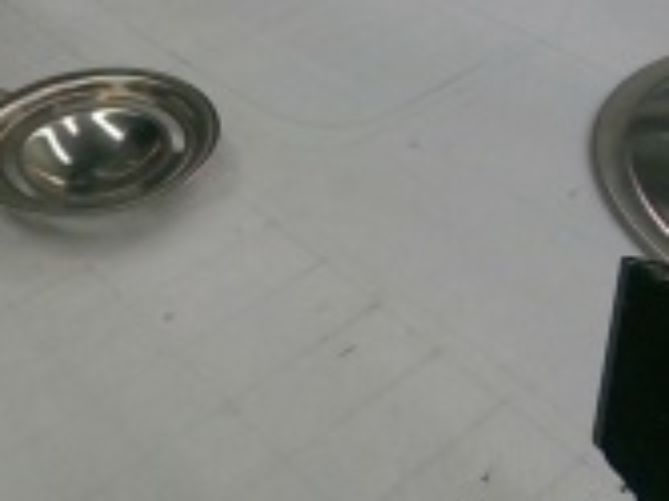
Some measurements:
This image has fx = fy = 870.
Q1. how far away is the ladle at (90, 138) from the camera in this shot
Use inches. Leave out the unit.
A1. 9.8

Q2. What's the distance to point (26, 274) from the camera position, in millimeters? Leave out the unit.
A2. 219

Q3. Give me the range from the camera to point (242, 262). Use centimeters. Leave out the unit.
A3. 22.7

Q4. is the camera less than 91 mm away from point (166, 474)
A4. no

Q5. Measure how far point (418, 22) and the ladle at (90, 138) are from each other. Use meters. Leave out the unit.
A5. 0.134

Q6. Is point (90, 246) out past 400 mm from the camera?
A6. no

